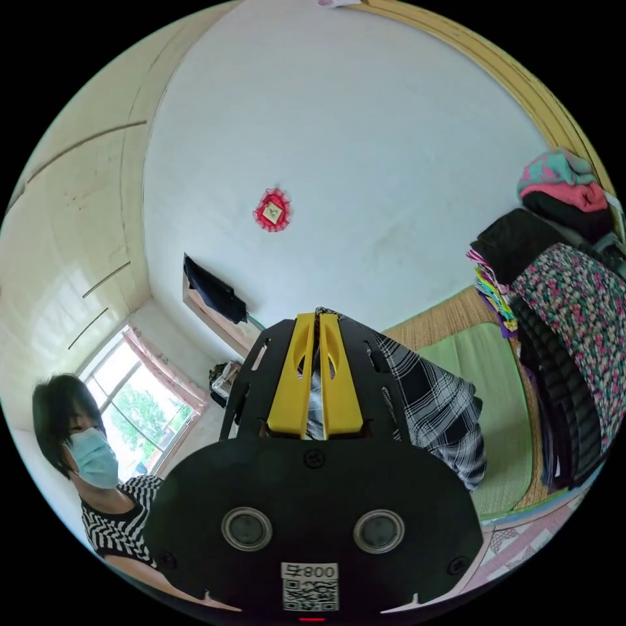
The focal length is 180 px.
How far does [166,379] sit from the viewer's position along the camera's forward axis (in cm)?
290.6

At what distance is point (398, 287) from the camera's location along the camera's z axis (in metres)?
1.061

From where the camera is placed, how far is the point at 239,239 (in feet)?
4.463

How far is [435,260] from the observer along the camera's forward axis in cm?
85.9

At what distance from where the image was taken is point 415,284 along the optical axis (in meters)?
0.999

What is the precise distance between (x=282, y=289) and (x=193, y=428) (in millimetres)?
3587

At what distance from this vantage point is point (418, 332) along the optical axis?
3.134ft

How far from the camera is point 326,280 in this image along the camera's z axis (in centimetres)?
127.0

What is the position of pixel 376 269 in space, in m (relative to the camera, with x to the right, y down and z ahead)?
(0.367, -0.297, 1.059)

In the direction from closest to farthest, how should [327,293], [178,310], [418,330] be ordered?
[418,330]
[327,293]
[178,310]

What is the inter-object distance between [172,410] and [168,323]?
1863mm

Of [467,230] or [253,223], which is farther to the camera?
[253,223]

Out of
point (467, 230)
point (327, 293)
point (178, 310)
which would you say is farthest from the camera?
point (178, 310)

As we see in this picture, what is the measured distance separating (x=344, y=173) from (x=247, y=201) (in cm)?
72.6

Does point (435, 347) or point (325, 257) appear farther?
point (325, 257)

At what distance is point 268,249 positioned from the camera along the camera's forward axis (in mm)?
1316

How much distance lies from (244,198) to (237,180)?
0.151 metres

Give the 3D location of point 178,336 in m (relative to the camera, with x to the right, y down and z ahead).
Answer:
(-2.966, 0.393, 3.321)

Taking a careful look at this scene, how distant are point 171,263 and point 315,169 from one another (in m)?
2.309

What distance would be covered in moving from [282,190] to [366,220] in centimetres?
56.2

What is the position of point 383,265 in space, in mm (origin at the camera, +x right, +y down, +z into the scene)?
(398, -313, 1025)

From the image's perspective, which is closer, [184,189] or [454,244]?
[454,244]

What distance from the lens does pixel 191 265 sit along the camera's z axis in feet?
6.088
